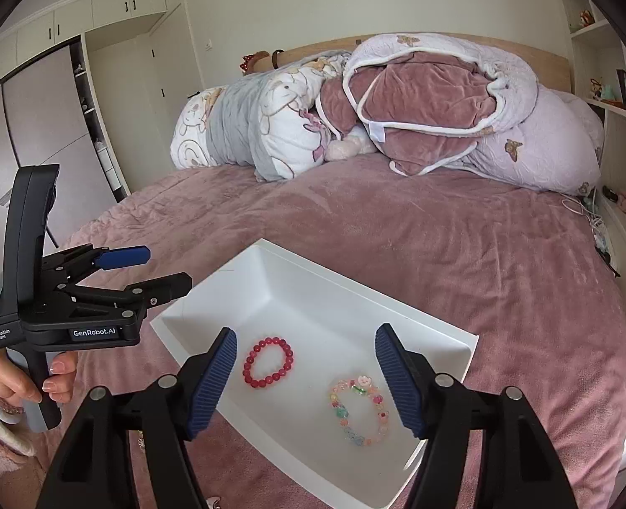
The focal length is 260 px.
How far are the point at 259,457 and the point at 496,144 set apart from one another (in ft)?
2.781

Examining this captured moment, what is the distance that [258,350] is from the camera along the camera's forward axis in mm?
316

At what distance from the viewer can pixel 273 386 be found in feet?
0.910

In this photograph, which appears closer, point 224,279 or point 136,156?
point 224,279

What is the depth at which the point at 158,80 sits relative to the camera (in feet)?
6.675

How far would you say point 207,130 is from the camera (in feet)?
3.333

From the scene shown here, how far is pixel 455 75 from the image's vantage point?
0.511 m

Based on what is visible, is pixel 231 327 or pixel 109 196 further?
pixel 109 196

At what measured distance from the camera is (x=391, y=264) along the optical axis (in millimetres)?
430

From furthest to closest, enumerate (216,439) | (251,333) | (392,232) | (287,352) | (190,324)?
(392,232) → (251,333) → (287,352) → (190,324) → (216,439)

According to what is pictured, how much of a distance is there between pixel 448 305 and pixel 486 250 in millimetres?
171

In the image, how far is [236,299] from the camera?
0.343m

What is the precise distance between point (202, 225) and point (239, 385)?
1.386 ft

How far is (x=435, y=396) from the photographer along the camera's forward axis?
0.069 m

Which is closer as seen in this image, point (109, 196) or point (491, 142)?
point (491, 142)

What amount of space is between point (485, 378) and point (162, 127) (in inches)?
130.66

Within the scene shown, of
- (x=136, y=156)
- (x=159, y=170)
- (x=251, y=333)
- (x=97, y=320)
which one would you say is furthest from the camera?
(x=159, y=170)

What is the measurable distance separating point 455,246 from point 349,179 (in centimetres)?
31.1

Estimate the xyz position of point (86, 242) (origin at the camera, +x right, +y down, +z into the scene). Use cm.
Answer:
(-90.5, -5.8, 73.5)

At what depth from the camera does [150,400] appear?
6.0 cm

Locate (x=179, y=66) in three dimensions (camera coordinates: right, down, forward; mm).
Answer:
(-1283, -1849, 1751)

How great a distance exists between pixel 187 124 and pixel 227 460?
1.326 meters

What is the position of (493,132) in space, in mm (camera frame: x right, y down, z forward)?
(475, -325, 498)
